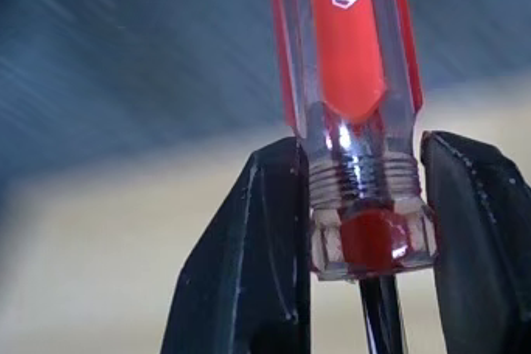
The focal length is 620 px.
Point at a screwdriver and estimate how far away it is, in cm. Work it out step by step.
Position in the image: (353, 97)
Edge pixels: (285, 116), (421, 97)
Size in pixels = √((421 - 285)² + (116 - 97)²) = 137 px
Physical size ≈ 2.4 cm
Depth = focal length · physical size / size in pixels = 620 · 2.4 / 137 = 10.9 cm
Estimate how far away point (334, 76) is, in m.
0.103
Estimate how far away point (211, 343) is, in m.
0.060
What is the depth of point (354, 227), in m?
0.093
